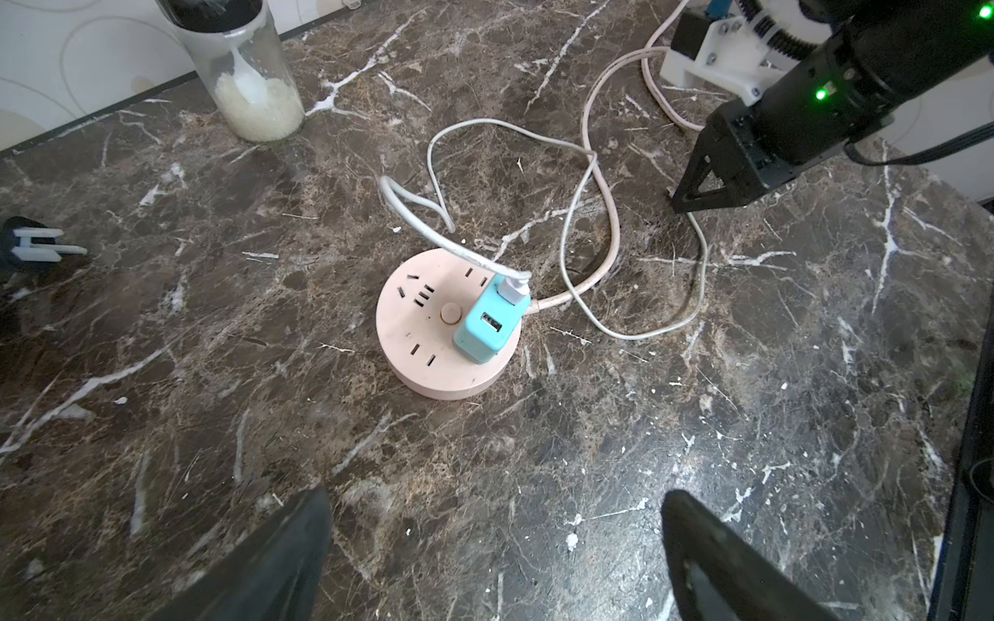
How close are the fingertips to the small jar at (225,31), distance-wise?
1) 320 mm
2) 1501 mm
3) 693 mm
1)
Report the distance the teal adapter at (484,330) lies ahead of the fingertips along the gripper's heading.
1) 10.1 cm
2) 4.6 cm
1)
